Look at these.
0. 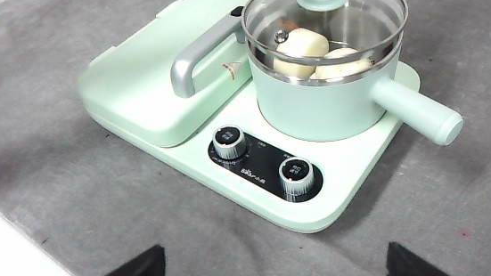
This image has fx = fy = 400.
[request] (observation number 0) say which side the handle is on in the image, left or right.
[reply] Right.
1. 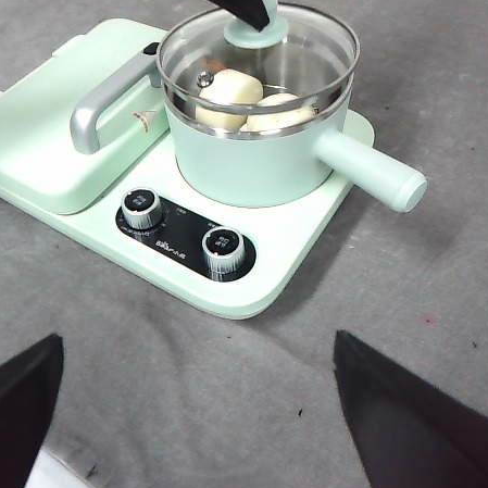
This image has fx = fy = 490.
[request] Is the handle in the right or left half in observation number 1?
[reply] Right.
